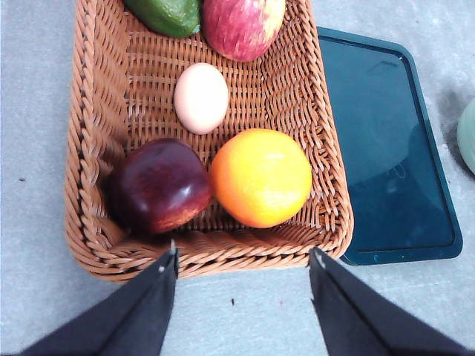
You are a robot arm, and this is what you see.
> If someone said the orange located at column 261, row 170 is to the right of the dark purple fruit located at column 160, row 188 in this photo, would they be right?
Yes
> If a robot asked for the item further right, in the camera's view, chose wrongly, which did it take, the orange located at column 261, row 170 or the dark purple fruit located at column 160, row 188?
The dark purple fruit
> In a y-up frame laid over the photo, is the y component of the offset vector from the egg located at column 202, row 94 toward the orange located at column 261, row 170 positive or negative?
Negative
